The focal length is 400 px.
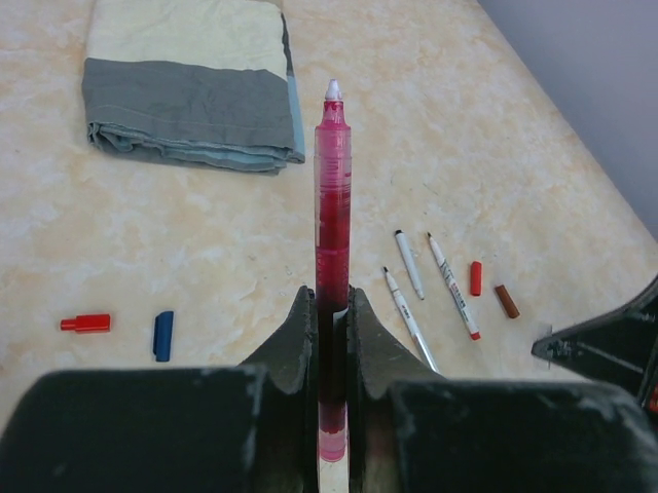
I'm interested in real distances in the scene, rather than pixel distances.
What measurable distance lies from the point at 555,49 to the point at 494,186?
0.362 meters

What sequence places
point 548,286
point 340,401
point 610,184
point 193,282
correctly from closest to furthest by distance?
point 340,401 < point 193,282 < point 548,286 < point 610,184

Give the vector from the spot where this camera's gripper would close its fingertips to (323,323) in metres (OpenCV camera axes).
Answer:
(-0.004, 0.001, -0.041)

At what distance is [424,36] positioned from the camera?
64.7cm

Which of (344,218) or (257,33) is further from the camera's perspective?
(257,33)

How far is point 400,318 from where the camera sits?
16.92 inches

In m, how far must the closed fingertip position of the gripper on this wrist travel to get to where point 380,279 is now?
0.295

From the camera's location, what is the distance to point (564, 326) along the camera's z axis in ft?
1.680

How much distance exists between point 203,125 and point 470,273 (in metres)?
0.346

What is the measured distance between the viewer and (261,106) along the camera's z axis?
425mm

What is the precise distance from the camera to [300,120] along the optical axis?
476 millimetres

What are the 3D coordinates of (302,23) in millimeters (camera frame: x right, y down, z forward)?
(-44, -312, 555)

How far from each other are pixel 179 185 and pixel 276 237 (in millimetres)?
109

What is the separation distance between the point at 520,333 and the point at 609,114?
471mm

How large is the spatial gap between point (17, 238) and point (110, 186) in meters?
0.085

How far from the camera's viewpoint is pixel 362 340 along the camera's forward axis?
0.310 feet

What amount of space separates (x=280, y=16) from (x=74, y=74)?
0.237 m

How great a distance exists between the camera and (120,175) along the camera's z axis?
1.248ft

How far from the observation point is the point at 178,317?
35.1 centimetres

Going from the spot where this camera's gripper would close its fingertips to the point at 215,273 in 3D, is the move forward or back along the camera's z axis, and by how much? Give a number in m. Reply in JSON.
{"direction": "forward", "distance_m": 0.228}

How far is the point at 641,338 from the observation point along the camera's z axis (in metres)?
0.295

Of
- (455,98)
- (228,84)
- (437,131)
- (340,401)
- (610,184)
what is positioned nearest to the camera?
(340,401)

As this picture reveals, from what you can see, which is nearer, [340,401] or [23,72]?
[340,401]

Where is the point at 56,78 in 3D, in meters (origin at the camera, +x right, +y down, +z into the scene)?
(-0.276, -0.168, 0.394)

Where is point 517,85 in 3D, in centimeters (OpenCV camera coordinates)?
(31.8, -28.0, 69.1)

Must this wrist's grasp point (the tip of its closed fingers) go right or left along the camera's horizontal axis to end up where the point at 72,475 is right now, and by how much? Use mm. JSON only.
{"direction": "left", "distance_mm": 20}

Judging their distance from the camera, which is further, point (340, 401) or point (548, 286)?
point (548, 286)
